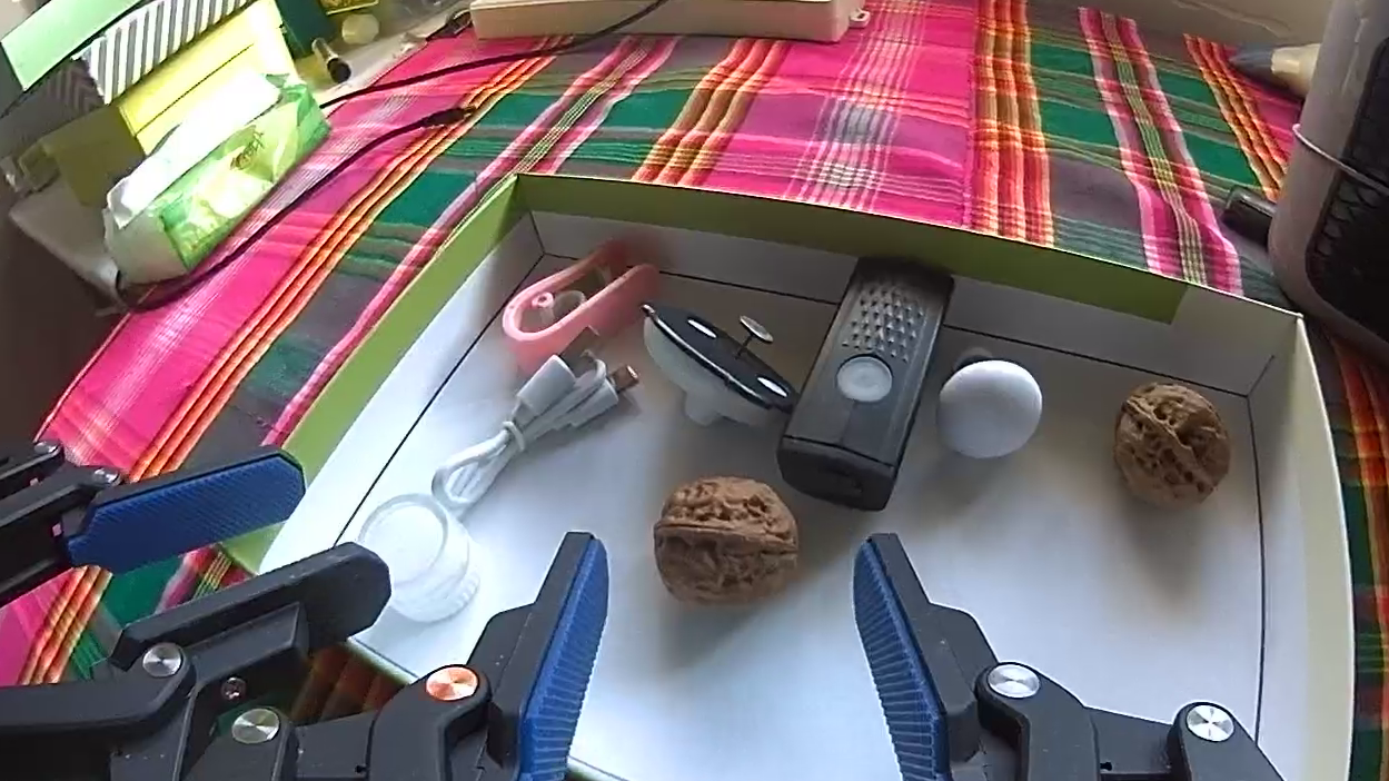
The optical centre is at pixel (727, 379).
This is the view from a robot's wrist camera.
Using a camera-centered coordinate system with x right, y down, z forward, where is the black remote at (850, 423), in mm?
Answer: (27, 10, 145)
